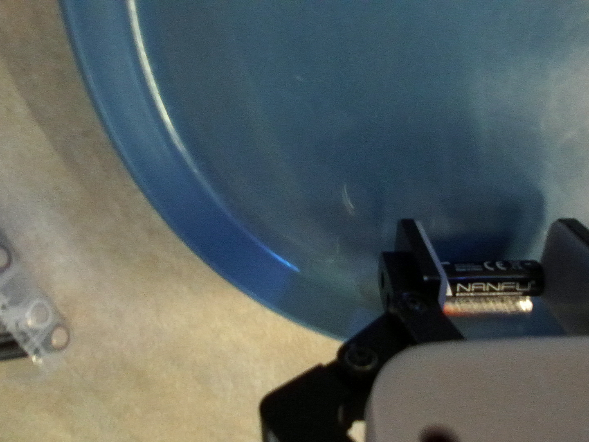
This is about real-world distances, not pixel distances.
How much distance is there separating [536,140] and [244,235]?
4.41 inches

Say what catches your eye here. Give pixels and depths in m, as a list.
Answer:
- black battery [496, 278]: 0.151 m

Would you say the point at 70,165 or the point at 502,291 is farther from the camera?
the point at 70,165

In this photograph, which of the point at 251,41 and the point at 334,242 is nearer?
the point at 251,41

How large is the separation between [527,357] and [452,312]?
0.09 metres

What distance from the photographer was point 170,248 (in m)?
0.19

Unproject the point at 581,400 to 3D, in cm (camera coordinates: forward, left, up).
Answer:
(6.7, -4.6, -2.9)

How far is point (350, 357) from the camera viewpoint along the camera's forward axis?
0.330 ft

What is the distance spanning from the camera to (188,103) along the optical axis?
152 millimetres

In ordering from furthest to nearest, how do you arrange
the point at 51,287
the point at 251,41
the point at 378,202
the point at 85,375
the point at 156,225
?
1. the point at 85,375
2. the point at 51,287
3. the point at 156,225
4. the point at 378,202
5. the point at 251,41

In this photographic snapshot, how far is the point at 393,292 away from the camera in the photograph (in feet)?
0.40

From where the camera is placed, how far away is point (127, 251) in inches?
7.60

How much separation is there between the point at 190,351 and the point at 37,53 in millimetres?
145

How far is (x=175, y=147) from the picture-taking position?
15.5 centimetres

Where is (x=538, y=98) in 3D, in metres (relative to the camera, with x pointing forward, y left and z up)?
(0.139, -0.081, 0.041)

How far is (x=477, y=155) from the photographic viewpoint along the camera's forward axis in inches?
5.94

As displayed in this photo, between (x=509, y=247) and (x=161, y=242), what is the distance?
14.5 centimetres

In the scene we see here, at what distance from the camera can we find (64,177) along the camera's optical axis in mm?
178
